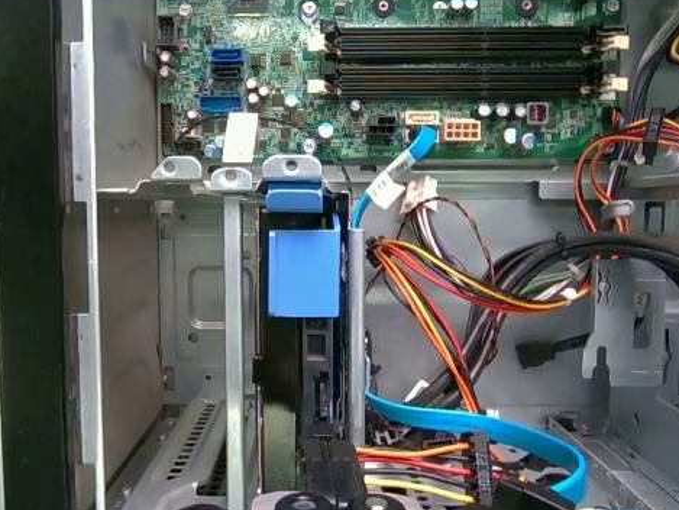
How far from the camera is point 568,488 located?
151 millimetres

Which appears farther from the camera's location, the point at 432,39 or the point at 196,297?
the point at 196,297

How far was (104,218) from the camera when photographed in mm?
227

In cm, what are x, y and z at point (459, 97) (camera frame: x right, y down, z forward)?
(6.2, -8.2, 30.1)

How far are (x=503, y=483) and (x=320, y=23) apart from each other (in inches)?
9.54

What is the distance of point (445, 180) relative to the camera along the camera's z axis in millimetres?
319

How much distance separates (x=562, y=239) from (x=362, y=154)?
0.107 m

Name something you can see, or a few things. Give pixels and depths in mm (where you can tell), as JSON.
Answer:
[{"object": "flat blue cable", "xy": [490, 425]}, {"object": "disk", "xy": [309, 374], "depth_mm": 177}]

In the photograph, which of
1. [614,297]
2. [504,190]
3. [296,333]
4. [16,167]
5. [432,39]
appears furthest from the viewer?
[504,190]

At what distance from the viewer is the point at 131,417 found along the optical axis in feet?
0.819

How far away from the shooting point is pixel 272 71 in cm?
30.0

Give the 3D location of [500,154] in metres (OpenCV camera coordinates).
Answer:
(0.085, -0.054, 0.310)

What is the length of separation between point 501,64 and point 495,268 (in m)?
0.107

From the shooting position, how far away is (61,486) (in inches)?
6.13

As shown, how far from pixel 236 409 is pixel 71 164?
0.087 meters

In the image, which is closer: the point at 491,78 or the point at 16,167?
the point at 16,167

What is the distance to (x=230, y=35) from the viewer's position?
0.297m

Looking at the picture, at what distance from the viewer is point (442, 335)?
0.259 m
